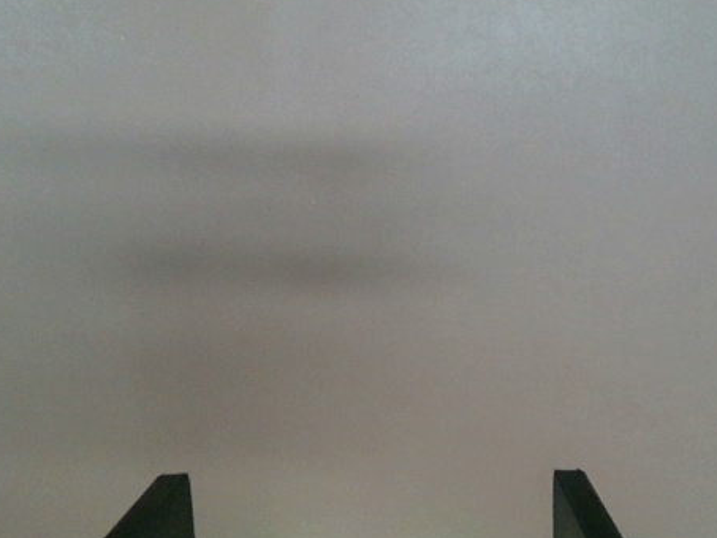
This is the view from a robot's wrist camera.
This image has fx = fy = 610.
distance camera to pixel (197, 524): 0.705 m
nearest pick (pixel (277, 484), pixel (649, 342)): Pixel (649, 342)
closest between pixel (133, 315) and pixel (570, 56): Pixel (570, 56)
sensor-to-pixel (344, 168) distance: 0.566 m
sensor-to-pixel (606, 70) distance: 0.513 m
